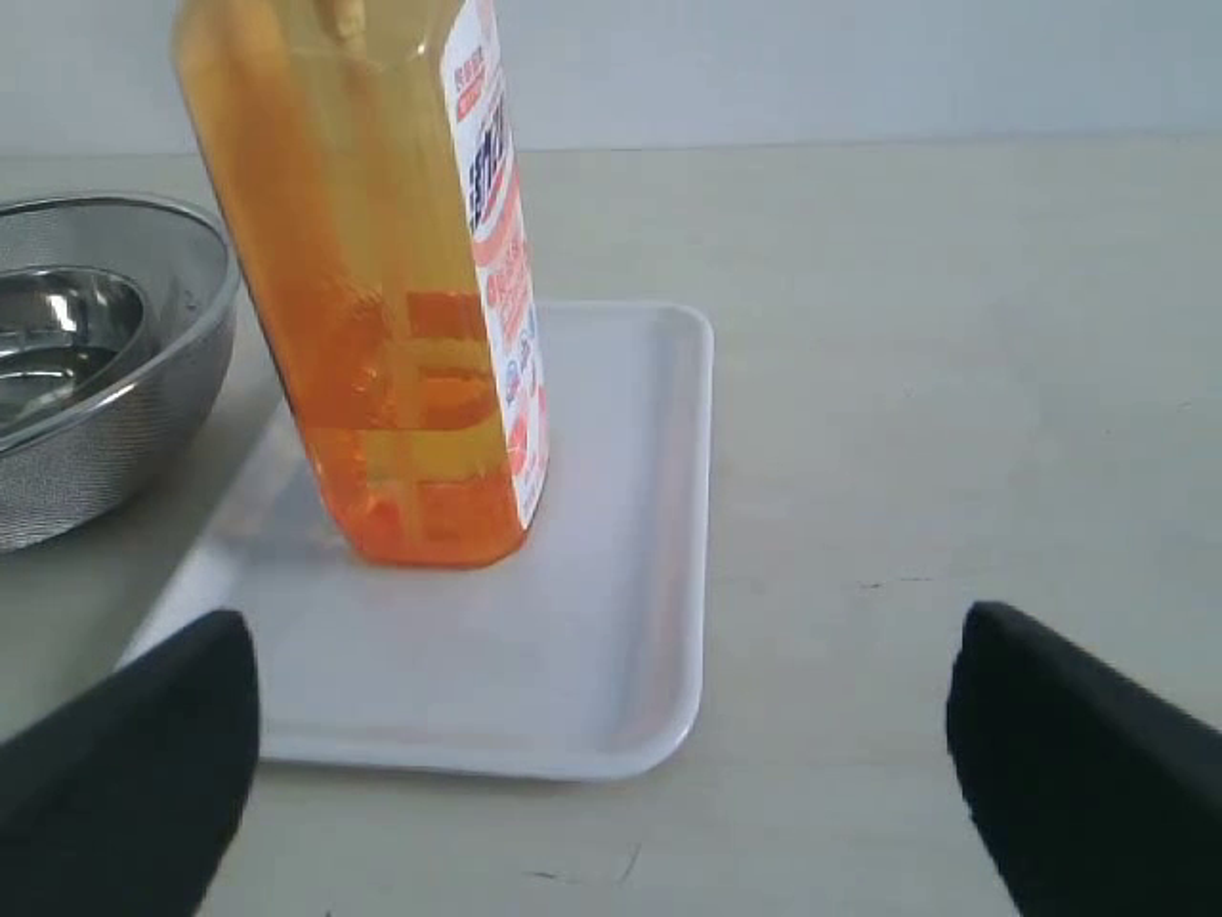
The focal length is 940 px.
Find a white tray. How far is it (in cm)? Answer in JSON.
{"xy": [548, 663], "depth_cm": 32.4}
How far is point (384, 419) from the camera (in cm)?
31.8
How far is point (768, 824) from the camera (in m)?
0.273
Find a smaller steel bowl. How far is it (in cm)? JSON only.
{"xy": [117, 281], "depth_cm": 41.6}
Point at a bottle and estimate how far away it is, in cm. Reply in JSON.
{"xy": [350, 119], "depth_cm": 25.4}
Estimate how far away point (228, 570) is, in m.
0.370
